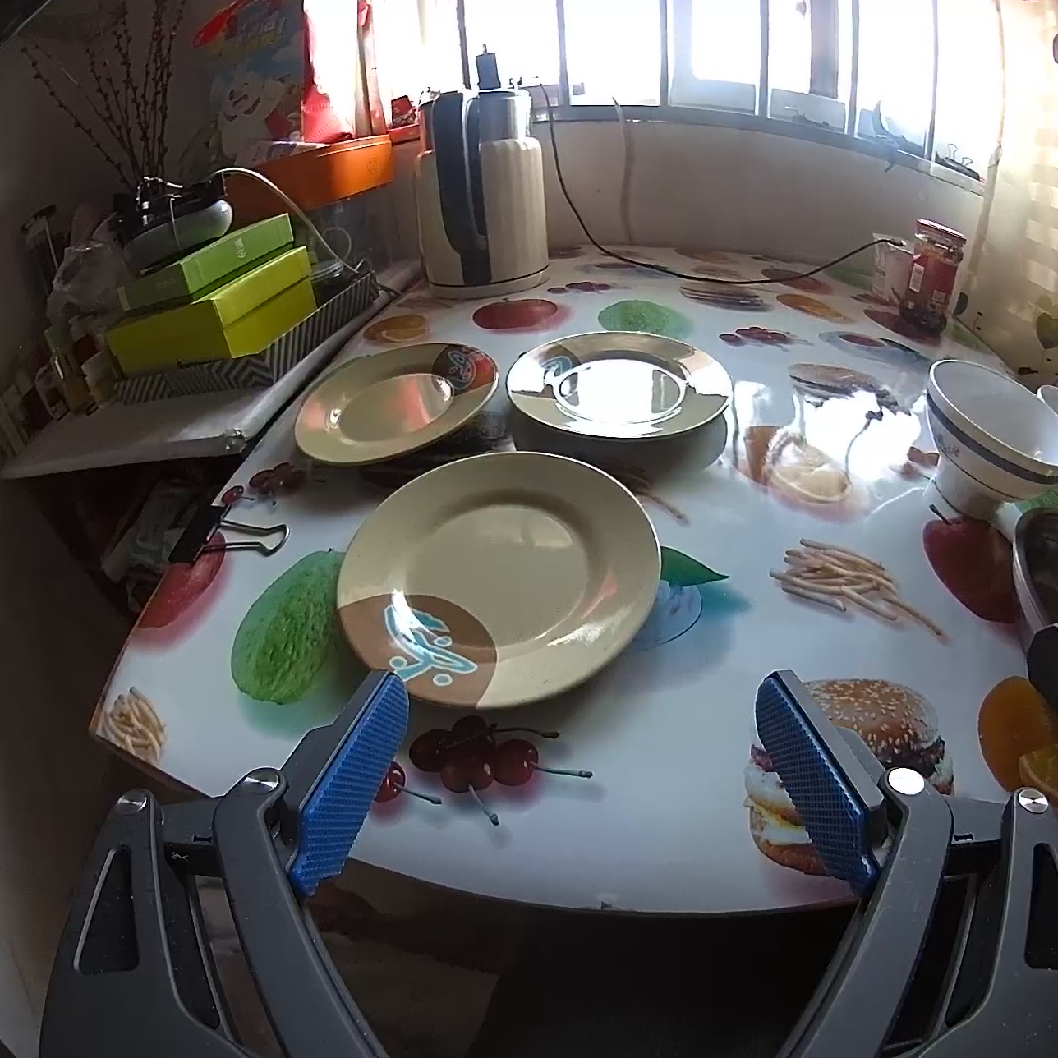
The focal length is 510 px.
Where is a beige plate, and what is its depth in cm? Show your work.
Location: (500, 577)
Edges: (341, 619), (656, 540)
Span in pixels = sqrt((656 - 341)^2 + (619 - 540)^2) = 325 px
Real span ≈ 14.6 cm
Distance from the camera = focal length * real span / span in pixels = 510 * 14.6 / 325 = 22.9 cm
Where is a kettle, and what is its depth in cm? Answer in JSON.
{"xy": [478, 162], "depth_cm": 38.4}
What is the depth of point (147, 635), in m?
0.209
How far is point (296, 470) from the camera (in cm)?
30.2
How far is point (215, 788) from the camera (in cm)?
15.6
